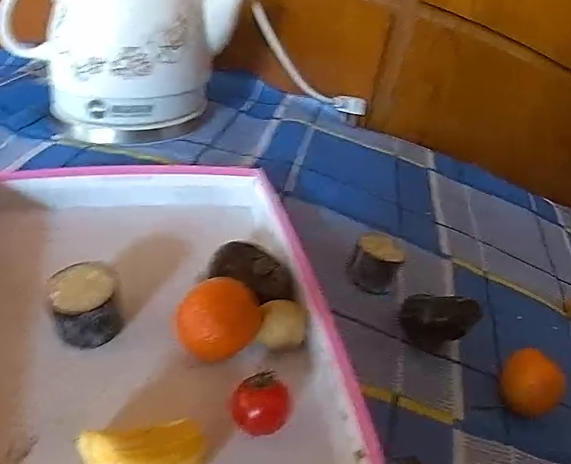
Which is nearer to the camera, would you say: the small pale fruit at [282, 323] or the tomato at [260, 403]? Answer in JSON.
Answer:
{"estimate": "tomato"}
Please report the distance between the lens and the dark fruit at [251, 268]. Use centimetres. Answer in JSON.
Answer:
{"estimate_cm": 24.6}
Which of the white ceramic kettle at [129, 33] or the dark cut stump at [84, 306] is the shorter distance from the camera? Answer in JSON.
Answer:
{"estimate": "dark cut stump"}
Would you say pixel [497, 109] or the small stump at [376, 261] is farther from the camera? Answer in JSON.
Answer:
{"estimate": "pixel [497, 109]"}
